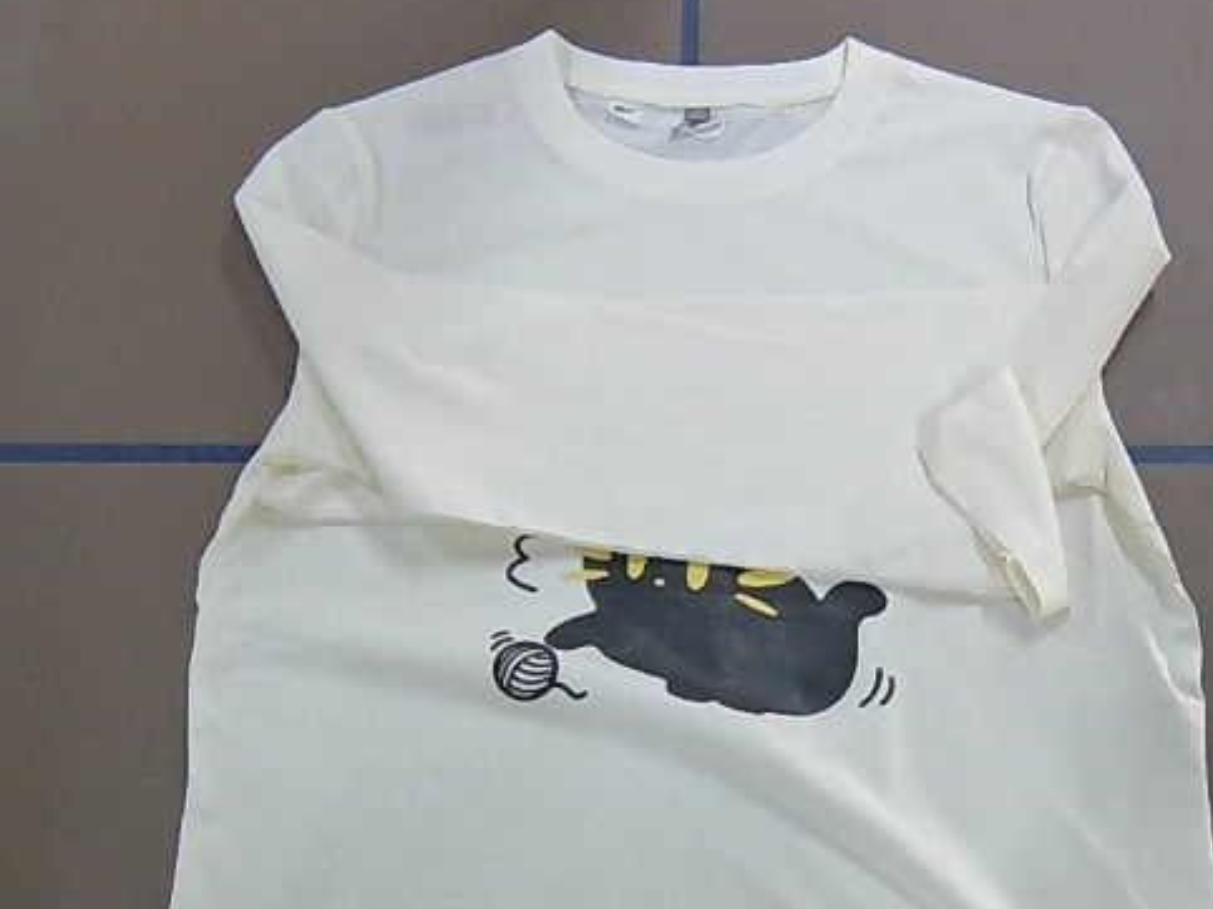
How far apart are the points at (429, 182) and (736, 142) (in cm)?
16.9
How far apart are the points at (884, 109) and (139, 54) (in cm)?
41.6
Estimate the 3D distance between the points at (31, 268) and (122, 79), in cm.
12.6
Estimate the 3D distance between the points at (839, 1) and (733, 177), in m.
0.136
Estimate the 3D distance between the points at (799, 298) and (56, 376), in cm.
38.7
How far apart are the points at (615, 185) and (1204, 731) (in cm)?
42.4
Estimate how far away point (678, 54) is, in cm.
98.5
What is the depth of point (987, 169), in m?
0.958
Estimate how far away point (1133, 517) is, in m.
0.879
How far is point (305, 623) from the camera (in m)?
0.854
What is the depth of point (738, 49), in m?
0.986
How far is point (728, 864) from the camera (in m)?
0.820
